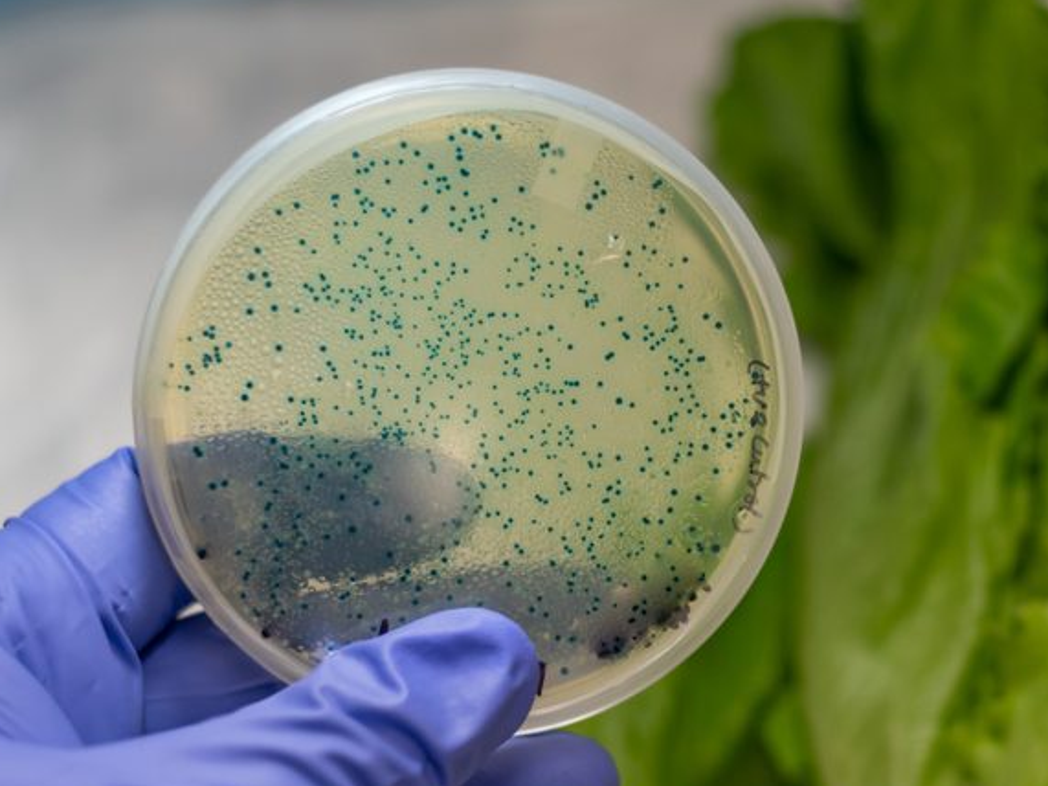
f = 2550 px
* **camera-to-petri dish @ column 470, row 384 distance (centimetres):** 34.2
* **the spot at column 847, row 280 camera range (centimetres):** 47.8
* **the spot at column 13, row 107/the spot at column 518, row 538 farther from lens:** spot at column 13, row 107
* **the spot at column 221, row 122 z-depth (centimetres):** 50.6
